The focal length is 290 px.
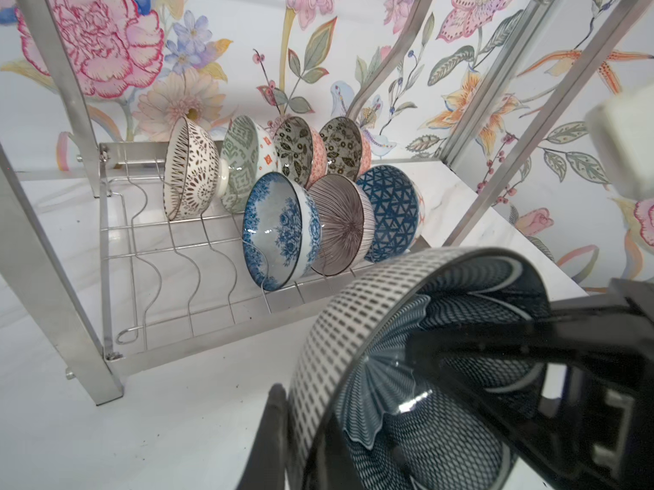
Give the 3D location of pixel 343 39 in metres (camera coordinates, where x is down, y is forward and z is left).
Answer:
(-0.331, 0.492, -0.027)

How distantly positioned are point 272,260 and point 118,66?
332mm

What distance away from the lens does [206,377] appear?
271mm

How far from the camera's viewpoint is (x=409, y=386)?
141 millimetres

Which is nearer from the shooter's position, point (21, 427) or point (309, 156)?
point (21, 427)

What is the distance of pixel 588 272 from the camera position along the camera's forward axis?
0.608m

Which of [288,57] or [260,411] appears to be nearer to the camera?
[260,411]

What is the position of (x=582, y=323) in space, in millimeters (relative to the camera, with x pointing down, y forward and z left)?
(26, 113, -92)

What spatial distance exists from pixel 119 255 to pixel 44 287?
0.210 meters

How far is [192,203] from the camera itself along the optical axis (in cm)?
30.5

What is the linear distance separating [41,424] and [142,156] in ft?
0.992

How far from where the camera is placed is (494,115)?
70.7 centimetres

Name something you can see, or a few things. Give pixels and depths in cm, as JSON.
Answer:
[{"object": "triangle bowl", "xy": [391, 212], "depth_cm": 35.9}, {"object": "striped bowl", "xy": [342, 225], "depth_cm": 37.5}, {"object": "floral bowl", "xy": [278, 235], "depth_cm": 35.2}]

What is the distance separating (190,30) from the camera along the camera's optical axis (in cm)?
37.9

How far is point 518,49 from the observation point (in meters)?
0.628

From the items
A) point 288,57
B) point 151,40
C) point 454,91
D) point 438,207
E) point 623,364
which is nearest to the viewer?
point 623,364

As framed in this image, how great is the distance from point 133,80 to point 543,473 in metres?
0.536

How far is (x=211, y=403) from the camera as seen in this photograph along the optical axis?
0.259 m
